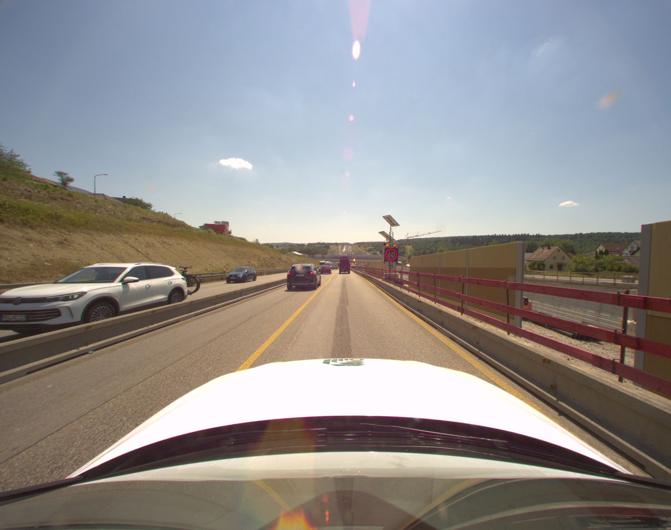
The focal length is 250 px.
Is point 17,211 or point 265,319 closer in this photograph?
point 265,319

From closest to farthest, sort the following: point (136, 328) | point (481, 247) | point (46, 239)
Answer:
point (136, 328)
point (481, 247)
point (46, 239)

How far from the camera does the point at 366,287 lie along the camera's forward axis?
54.9ft

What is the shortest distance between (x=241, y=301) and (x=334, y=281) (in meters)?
13.2

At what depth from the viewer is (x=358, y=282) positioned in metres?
21.4

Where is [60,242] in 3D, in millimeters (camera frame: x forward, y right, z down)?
(18283, -20327, -1481)

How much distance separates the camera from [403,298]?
9.27 m

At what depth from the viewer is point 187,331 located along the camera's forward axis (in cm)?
588

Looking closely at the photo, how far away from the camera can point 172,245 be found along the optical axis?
3203 cm

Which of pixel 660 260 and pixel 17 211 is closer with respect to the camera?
pixel 660 260

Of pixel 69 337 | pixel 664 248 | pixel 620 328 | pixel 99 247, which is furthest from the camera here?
pixel 99 247

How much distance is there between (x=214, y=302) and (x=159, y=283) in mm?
1803

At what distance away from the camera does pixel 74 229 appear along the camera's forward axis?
69.6 feet

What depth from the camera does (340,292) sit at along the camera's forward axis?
45.9 ft

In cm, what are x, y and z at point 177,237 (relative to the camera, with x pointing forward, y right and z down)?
(3648, -2356, -367)

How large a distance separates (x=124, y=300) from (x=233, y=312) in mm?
2772

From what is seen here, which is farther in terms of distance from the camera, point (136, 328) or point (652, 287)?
point (652, 287)

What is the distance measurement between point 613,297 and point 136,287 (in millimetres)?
9835

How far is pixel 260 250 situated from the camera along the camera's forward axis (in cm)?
7491

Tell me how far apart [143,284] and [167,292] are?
1.02 metres

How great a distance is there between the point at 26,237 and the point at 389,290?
23.6m

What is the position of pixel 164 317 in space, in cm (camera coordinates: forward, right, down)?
(647, -452, 137)

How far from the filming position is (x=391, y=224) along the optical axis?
26470mm
